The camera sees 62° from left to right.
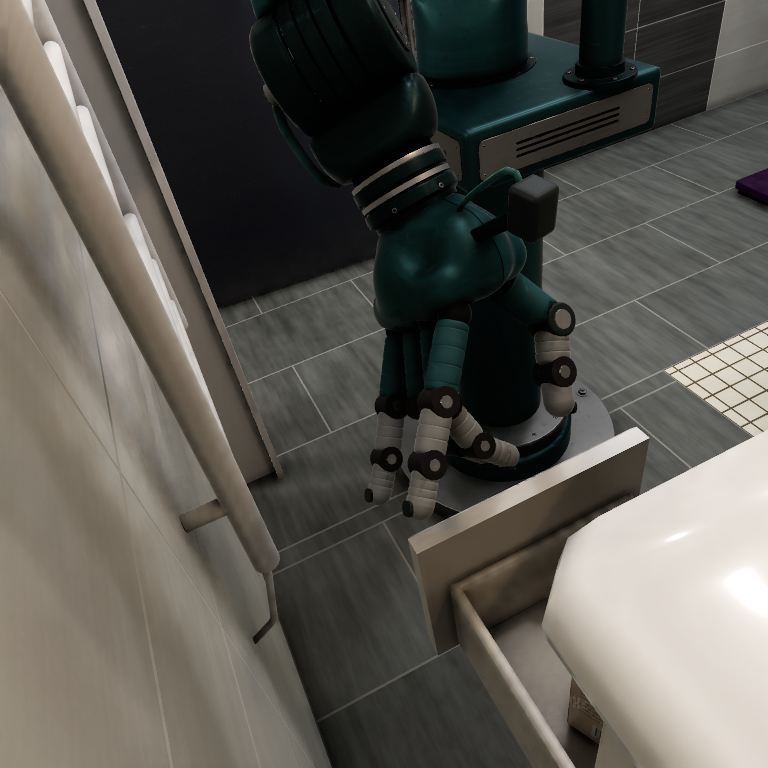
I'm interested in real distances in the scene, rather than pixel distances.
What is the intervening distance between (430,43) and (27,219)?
1.971ft

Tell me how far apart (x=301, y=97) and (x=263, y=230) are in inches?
64.97

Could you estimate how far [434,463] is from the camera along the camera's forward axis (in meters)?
0.33

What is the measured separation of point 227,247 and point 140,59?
54.5 centimetres

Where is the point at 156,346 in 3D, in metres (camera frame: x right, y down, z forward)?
(-0.157, -0.026, 0.438)

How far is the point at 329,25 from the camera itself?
0.33 m

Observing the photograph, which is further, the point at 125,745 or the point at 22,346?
the point at 22,346

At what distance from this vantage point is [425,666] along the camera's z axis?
3.561 ft

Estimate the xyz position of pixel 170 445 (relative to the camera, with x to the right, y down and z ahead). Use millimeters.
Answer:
(-238, 68, 704)

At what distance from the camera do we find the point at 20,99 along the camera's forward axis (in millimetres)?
328

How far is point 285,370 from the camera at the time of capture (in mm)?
1752

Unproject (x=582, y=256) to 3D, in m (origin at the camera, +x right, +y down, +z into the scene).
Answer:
(0.611, -0.392, 1.946)

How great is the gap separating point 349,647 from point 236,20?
1488 millimetres

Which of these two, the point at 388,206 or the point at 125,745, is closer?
the point at 125,745

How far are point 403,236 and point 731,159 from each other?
2378mm

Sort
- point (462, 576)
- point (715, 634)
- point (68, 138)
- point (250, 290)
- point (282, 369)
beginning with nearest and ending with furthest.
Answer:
point (715, 634)
point (68, 138)
point (462, 576)
point (282, 369)
point (250, 290)

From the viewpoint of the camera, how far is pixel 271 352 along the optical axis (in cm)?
182.4

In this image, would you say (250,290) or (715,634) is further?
(250,290)

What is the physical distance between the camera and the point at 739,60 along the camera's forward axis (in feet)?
8.29

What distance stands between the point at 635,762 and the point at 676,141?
269.7 cm

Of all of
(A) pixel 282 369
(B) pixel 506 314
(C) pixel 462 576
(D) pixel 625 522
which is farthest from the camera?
(A) pixel 282 369

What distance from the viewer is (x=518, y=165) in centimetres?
78.0

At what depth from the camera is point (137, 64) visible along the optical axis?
1.57 meters
